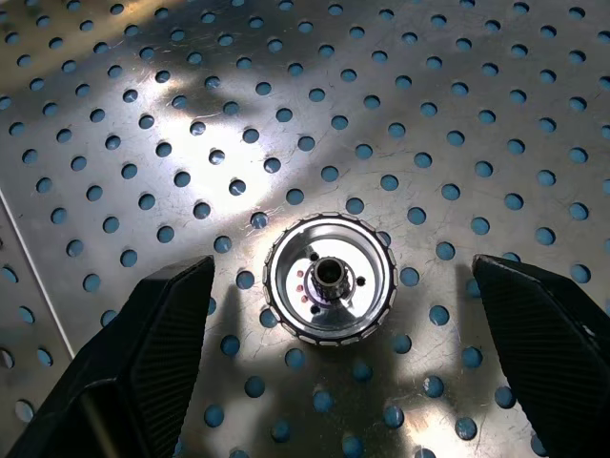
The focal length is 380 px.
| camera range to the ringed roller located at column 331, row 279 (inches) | 4.5 |
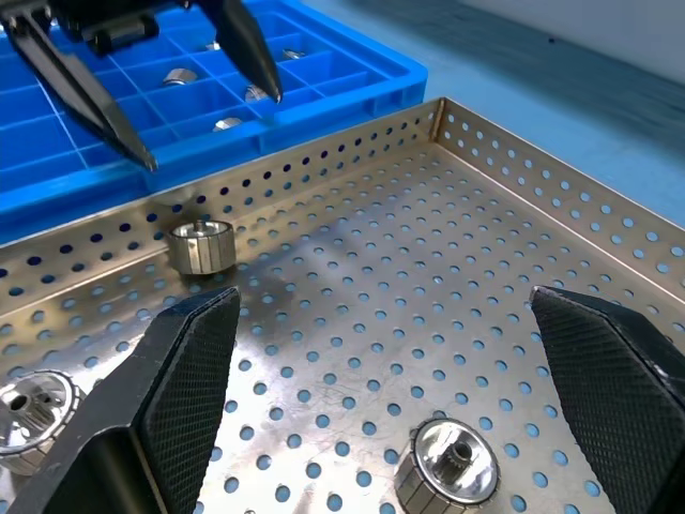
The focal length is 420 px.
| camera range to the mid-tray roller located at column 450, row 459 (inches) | 6.1 |
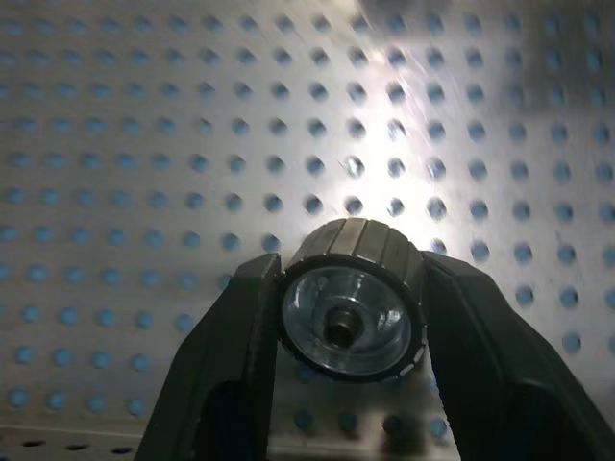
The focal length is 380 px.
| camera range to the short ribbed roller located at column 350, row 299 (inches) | 3.6 |
